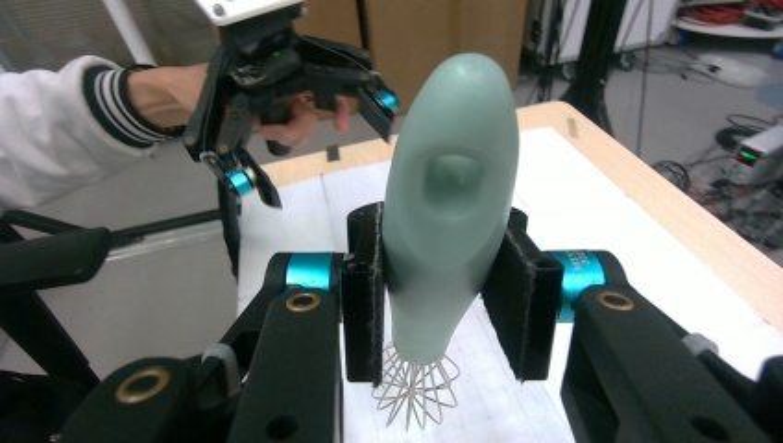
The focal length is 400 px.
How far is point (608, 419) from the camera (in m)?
0.065
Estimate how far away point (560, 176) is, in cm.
56.8
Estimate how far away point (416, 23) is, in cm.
179.2
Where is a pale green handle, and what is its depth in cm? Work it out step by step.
Position in the image: (449, 189)
Edge pixels: (387, 198), (507, 218)
Apparent size = sqrt((507 - 387)^2 + (218 - 198)^2) = 122 px
Physical size ≈ 2.4 cm
Depth = focal length * physical size / apparent size = 400 * 2.4 / 122 = 7.9 cm
